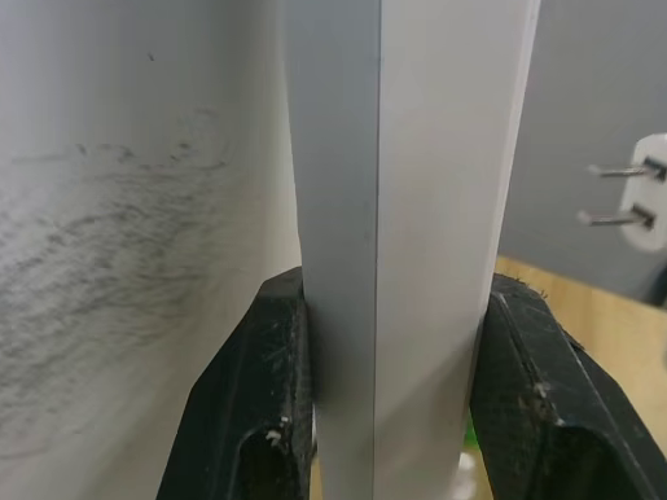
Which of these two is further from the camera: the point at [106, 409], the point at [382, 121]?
the point at [106, 409]
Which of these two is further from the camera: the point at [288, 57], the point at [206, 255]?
the point at [206, 255]
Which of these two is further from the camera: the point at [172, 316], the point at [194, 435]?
the point at [172, 316]
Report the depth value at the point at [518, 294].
7.8 centimeters
